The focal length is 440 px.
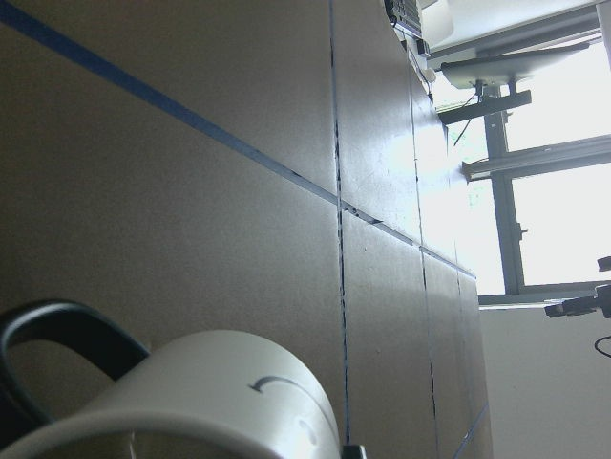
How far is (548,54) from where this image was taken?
107.6cm

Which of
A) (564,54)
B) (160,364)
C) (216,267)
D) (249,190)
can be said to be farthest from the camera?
(564,54)

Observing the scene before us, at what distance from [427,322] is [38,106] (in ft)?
2.33

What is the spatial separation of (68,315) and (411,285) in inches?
25.37

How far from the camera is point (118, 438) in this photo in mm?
135

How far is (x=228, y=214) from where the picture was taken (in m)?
0.31

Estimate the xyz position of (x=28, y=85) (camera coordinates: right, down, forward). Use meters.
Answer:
(-0.119, -0.062, 0.189)

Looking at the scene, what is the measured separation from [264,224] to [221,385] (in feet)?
0.81

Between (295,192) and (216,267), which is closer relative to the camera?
(216,267)

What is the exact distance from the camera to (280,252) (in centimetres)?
36.2

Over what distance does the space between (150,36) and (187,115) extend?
48 mm

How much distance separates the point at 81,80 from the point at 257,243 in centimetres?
16.2

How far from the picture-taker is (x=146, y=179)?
0.797 ft

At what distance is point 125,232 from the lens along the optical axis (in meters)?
0.23

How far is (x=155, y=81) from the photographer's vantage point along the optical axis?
25.7 cm

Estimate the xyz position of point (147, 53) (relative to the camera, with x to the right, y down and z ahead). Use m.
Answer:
(-0.091, -0.102, 0.254)

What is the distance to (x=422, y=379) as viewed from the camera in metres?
0.71

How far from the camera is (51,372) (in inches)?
7.26

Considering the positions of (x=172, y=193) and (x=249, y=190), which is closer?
(x=172, y=193)

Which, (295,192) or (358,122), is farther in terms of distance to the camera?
(358,122)

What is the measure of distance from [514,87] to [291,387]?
131.1 cm

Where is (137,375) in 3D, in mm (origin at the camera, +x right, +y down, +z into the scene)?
(-39, 33, 103)

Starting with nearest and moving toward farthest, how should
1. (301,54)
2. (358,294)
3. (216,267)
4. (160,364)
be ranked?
1. (160,364)
2. (216,267)
3. (301,54)
4. (358,294)
